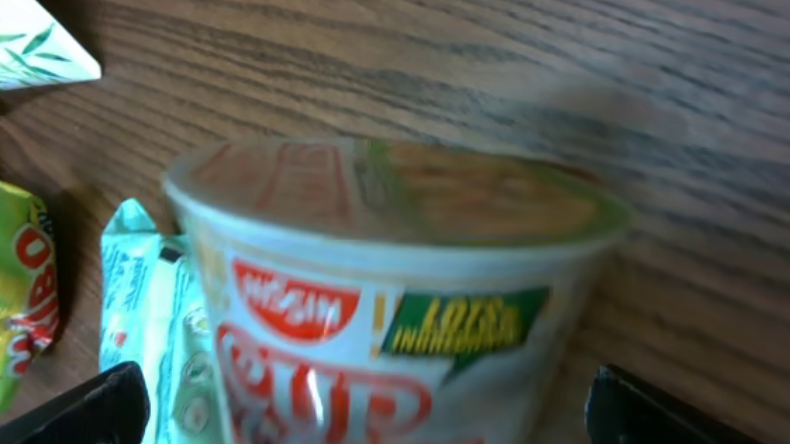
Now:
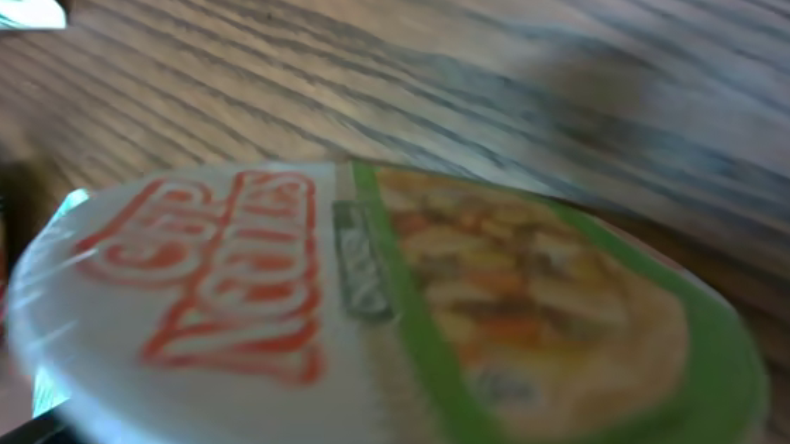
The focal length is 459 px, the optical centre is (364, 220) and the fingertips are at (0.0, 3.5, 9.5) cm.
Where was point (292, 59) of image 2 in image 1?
[283, 85]
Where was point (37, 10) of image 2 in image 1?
[79, 67]
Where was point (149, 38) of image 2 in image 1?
[170, 80]
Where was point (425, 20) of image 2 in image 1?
[380, 46]
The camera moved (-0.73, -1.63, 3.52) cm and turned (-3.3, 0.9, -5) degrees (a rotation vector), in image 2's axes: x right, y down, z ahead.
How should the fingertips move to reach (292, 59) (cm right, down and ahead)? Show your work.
Same point in image 1: (283, 85)
Lens distortion: small
With the camera's turn undone = (283, 85) rotated by (3.3, -0.9, 5) degrees = (287, 48)
Shift in y = 48 - 59 = -11 px
Pixels from centre = 48 - 220 = -172 px
Depth = (focal length * move down - pixels from centre * move ahead) / shift = (459 * (-1.63) - (-172) * 3.52) / (-11) = (-748.17 - (-605.44)) / (-11) = -142.73 / (-11) = 13.0 cm
Right of the camera = (x - centre x) * depth / focal length = (292 - 364) * 13.0 / 459 = -2.0 cm
Down from the camera = (y - centre y) * depth / focal length = (59 - 220) * 13.0 / 459 = -4.6 cm
Offset = (right, down, depth) - fingertips = (-2.0, -4.6, 13.0) - (0.0, 3.5, 9.5) = (-2.0, -8.1, 3.5) cm
Would closing now pinch that exact spot? no
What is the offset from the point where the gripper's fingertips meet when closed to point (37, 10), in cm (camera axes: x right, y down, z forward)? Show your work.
Same point in image 1: (79, 67)
Lens distortion: small
With the camera's turn undone = (79, 67) rotated by (3.3, -0.9, 5) degrees = (78, 10)
Shift in x = 78 - 37 = 41 px
Pixels from centre = 78 - 364 = -286 px
Depth = (focal length * move right - pixels from centre * move ahead) / shift = (459 * (-0.73) - (-286) * 3.52) / 41 = (-335.07 - (-1006.72)) / 41 = 671.65 / 41 = 16.4 cm
Right of the camera ≈ -11.9 cm
Down from the camera ≈ -7.7 cm
Offset = (right, down, depth) - fingertips = (-11.9, -7.7, 16.4) - (0.0, 3.5, 9.5) = (-11.9, -11.2, 6.9) cm
Would closing now pinch that exact spot? no
